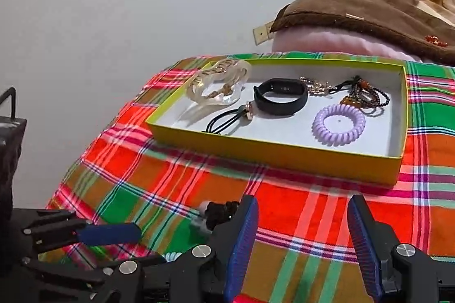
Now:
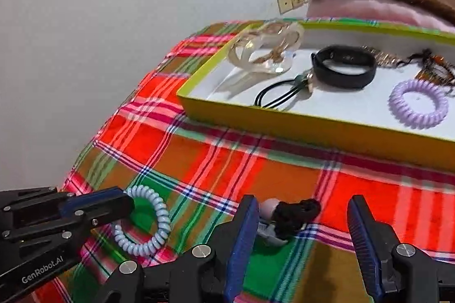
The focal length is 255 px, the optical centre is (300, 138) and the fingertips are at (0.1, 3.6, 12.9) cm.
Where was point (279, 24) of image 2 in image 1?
[227, 63]
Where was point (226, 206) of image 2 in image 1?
[177, 208]
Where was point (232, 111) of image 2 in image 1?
[188, 136]
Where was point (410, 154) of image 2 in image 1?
[324, 167]
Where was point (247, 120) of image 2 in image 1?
[199, 143]
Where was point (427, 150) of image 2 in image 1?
[338, 163]
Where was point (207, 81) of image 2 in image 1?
[170, 112]
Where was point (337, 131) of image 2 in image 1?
[265, 150]
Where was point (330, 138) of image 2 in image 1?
[259, 156]
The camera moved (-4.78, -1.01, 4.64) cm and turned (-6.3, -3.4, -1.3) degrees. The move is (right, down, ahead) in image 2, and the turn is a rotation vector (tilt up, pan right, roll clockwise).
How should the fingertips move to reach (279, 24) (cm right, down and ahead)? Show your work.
Same point in image 1: (227, 63)
Lens distortion: too large to triangulate
Depth ≈ 25.3 cm
Right of the camera ≈ -2.2 cm
Down from the camera ≈ -12.3 cm
Offset = (right, down, depth) − fingertips = (-2.2, -12.3, 25.3) − (0.1, 3.6, 12.9) = (-2.3, -15.9, 12.4) cm
Would the fingertips close on that exact spot? no
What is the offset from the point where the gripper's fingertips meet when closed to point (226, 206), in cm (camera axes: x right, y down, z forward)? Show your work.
Same point in image 1: (177, 208)
Lens distortion: too large to triangulate
Depth ≈ 17.2 cm
Right of the camera ≈ -5.3 cm
Down from the camera ≈ 4.8 cm
Offset = (right, down, depth) − fingertips = (-5.3, 4.8, 17.2) − (0.1, 3.6, 12.9) = (-5.4, 1.2, 4.3) cm
Would the fingertips close on that exact spot? no
